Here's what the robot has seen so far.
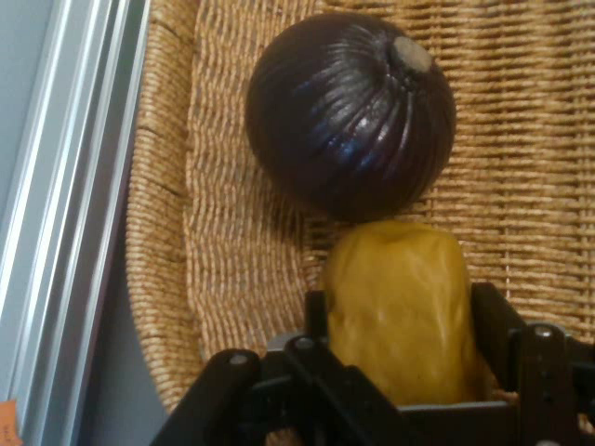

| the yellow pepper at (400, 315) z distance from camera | 16 centimeters. |
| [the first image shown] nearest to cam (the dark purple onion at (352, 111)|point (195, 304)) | The dark purple onion at (352, 111). |
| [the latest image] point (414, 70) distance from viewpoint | 18 centimeters. |
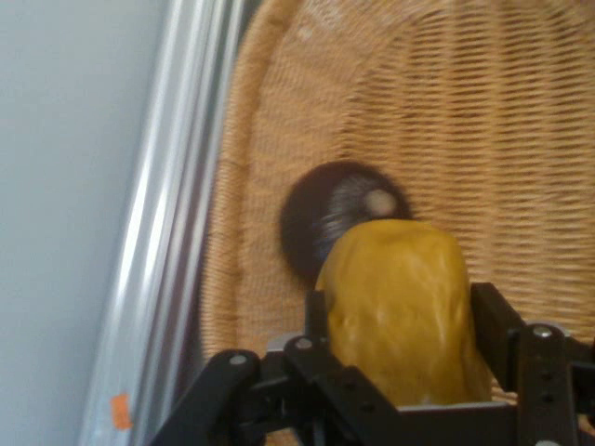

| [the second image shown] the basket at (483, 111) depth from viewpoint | 33 centimeters. |
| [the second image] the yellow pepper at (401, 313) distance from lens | 17 centimeters. |
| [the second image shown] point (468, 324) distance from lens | 17 centimeters. |
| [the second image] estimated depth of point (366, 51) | 37 centimeters. |
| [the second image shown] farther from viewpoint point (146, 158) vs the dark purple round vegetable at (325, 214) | Point (146, 158). |
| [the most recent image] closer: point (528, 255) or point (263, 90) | Point (528, 255). |
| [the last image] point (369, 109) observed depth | 37 centimeters. |
